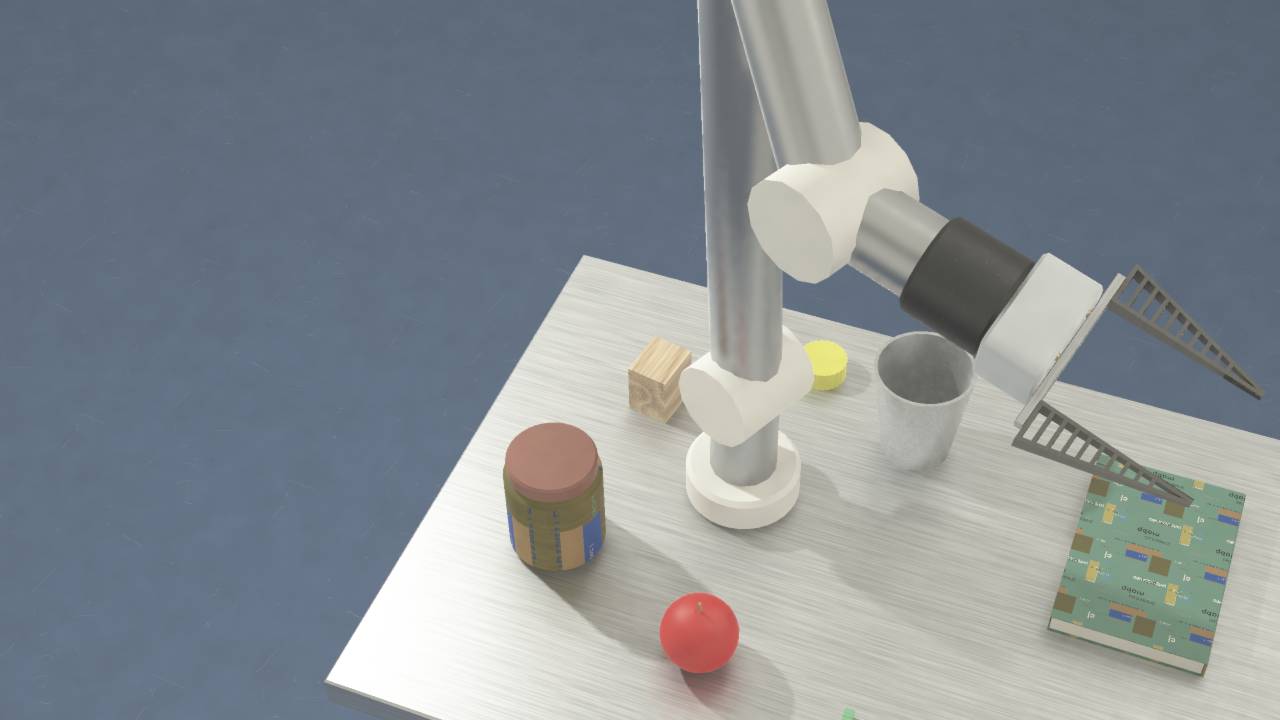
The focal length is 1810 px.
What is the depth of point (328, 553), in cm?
257.8
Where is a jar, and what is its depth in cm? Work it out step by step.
Position in the image: (554, 496)
Opposite edges: (549, 422), (559, 570)
Apparent size = sqrt((559 - 549)^2 + (570 - 422)^2) = 148 px
True size ≈ 12.1 cm
Depth = focal length * true size / apparent size = 1810 * 12.1 / 148 = 148.0 cm
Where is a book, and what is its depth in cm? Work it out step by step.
Position in the image: (1149, 569)
Opposite edges: (1073, 540), (1225, 586)
Apparent size = sqrt((1225 - 1073)^2 + (586 - 540)^2) = 159 px
True size ≈ 12.1 cm
Depth = focal length * true size / apparent size = 1810 * 12.1 / 159 = 137.7 cm
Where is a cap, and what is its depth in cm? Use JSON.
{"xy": [827, 364], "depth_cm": 160.2}
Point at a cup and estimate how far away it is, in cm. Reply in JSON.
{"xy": [923, 381], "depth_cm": 155.0}
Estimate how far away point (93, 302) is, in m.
2.934
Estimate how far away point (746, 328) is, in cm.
135.7
